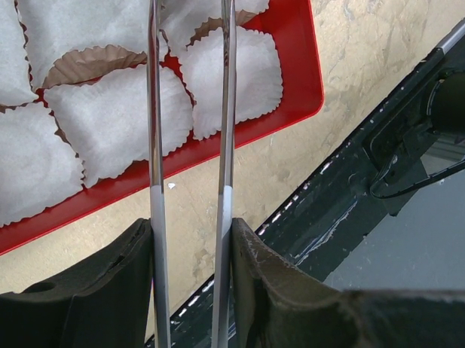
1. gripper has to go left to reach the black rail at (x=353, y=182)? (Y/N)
N.
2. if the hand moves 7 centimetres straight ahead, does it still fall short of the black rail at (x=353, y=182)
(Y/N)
Y.
